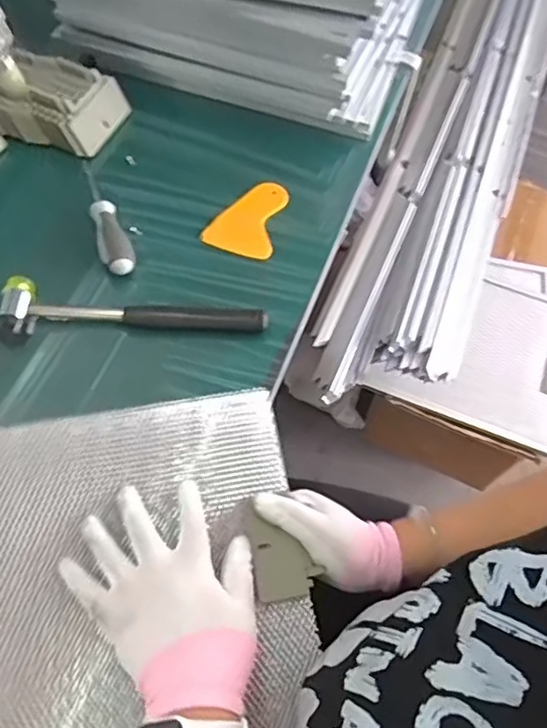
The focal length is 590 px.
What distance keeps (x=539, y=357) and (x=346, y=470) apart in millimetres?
536

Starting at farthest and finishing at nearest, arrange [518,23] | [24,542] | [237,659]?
[518,23], [24,542], [237,659]

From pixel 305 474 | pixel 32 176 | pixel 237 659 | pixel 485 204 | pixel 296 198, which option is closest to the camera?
pixel 237 659

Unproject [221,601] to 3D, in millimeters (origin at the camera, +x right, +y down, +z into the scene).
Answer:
(-38, 173, 412)

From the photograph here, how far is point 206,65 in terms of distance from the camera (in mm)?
671

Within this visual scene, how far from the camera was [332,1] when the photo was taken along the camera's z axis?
58.0 cm

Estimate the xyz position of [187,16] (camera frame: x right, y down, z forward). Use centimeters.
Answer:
(-8.8, -35.1, 62.6)

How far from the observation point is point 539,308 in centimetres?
97.3

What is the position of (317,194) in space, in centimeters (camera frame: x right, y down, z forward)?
(5.4, -21.1, 75.9)

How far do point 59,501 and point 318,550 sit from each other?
8.45 inches

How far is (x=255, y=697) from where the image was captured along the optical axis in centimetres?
41.1

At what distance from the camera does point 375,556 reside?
45.6cm

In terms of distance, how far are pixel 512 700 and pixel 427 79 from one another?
38.63 inches

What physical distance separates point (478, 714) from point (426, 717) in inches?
0.94

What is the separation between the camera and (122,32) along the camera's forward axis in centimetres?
66.5

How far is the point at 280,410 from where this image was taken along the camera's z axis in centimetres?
131.0

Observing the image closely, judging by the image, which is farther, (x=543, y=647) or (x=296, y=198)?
(x=296, y=198)

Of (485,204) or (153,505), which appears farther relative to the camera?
(485,204)

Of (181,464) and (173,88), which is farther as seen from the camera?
(173,88)

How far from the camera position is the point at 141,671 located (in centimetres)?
38.9

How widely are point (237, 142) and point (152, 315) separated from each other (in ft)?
1.02

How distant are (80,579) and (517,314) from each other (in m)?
0.80

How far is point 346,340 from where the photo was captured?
75.2 cm
